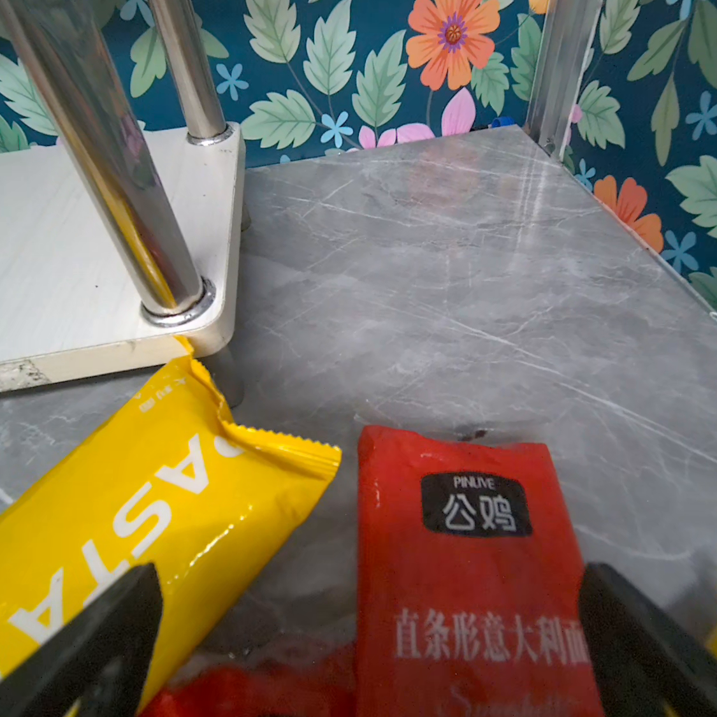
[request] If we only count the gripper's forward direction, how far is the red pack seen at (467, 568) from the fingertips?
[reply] 3.3 centimeters.
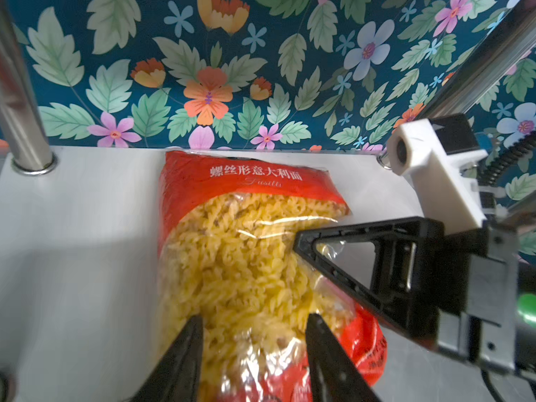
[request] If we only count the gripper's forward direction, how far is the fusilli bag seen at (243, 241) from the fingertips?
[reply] 6.3 centimeters.
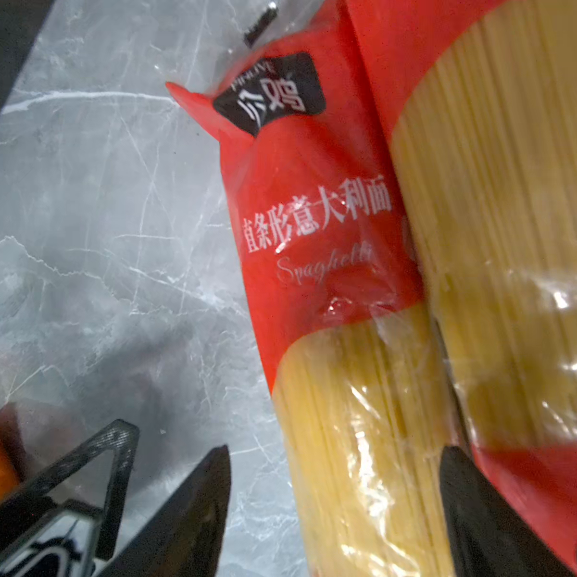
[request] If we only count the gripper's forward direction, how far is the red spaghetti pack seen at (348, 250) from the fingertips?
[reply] 3.3 centimeters.
